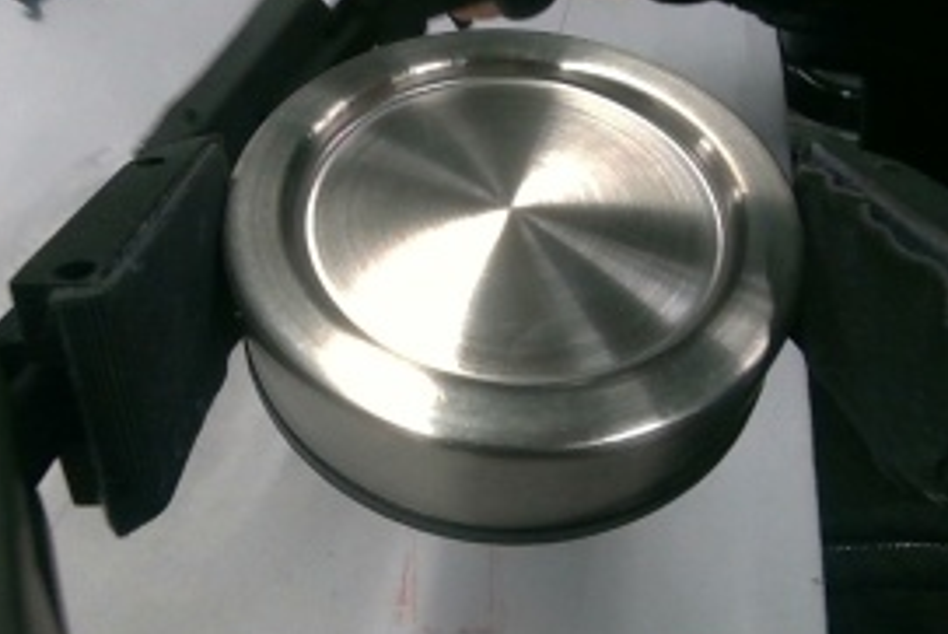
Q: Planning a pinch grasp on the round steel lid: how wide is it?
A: Roughly 6.4 centimeters
